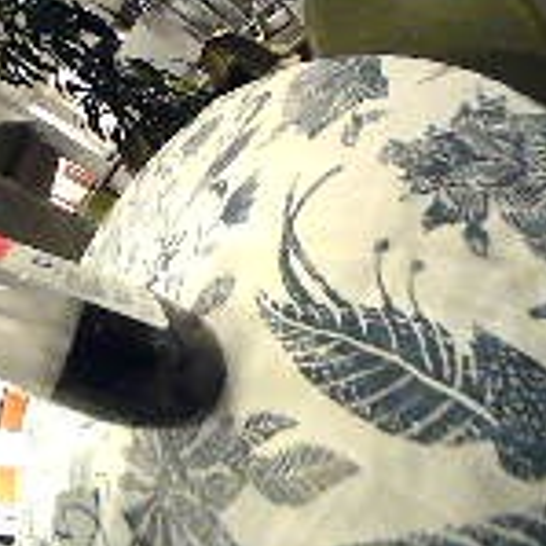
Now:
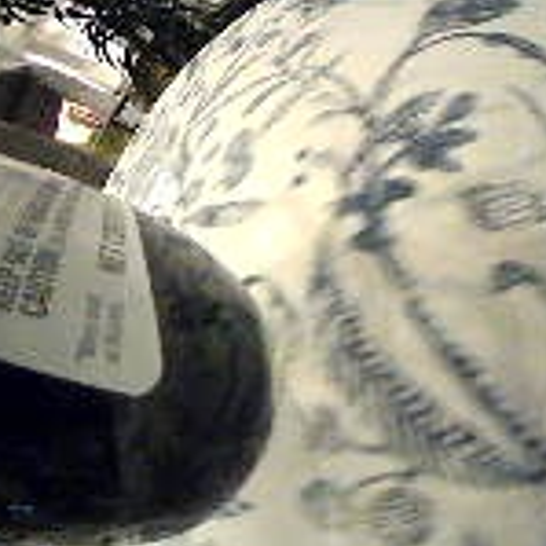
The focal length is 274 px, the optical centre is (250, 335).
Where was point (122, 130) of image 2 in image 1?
[112, 195]
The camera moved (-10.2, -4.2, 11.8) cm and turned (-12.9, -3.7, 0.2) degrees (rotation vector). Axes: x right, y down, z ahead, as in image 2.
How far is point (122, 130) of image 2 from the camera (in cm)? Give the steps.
In image 1: (112, 195)
Lens distortion: too large to triangulate
Depth by eye ≈ 226.6 cm
